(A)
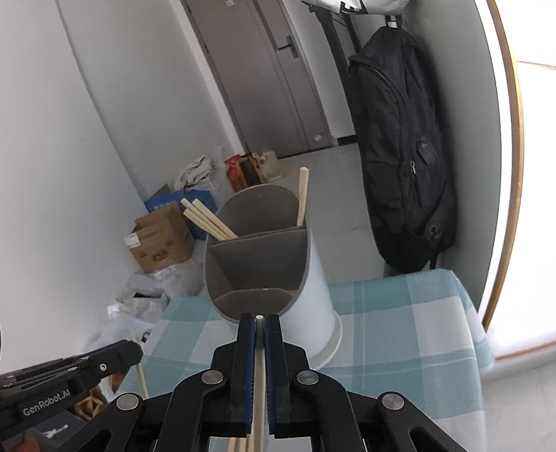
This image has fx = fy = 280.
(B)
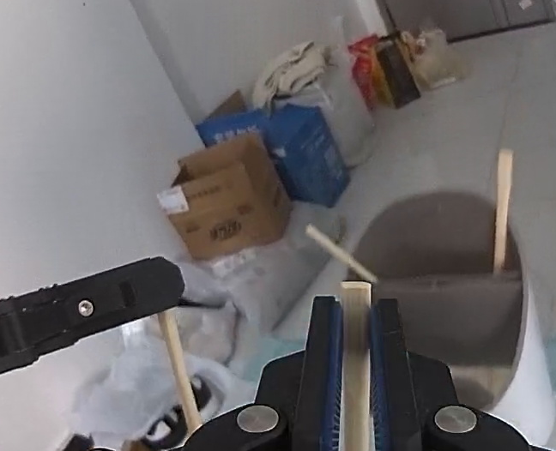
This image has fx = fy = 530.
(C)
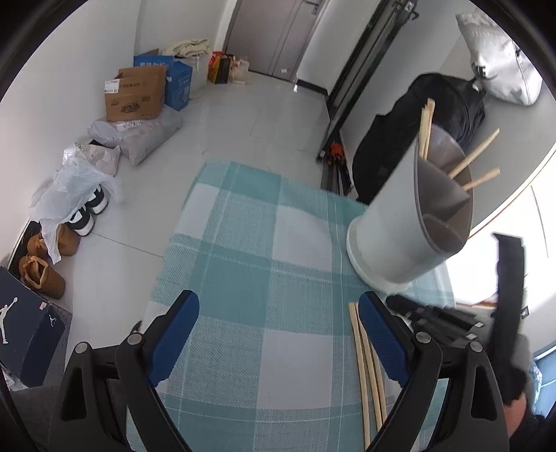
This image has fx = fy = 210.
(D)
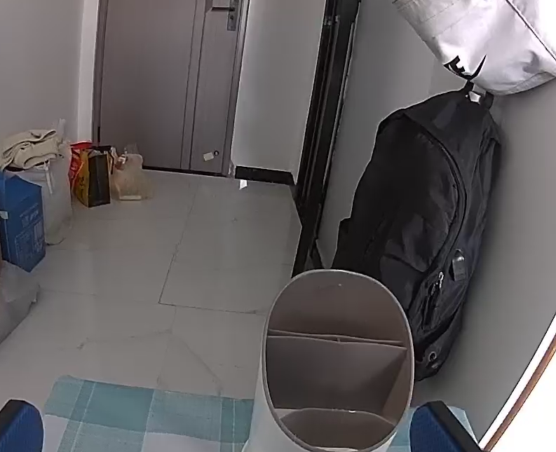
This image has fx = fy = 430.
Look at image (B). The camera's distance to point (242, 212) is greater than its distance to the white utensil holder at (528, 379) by 1015 millimetres.
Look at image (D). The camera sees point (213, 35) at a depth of 2250 millimetres.
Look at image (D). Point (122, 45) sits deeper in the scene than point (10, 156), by 1004 millimetres.
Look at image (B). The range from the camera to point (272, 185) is 1301 millimetres.
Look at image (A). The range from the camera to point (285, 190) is 256 millimetres.
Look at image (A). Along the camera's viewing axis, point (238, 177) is 1974 millimetres out.
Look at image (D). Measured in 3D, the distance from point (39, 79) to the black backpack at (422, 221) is 1841 millimetres.
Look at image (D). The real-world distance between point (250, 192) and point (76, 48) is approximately 1274 millimetres.
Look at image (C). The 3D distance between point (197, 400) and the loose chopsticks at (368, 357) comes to 168 millimetres.
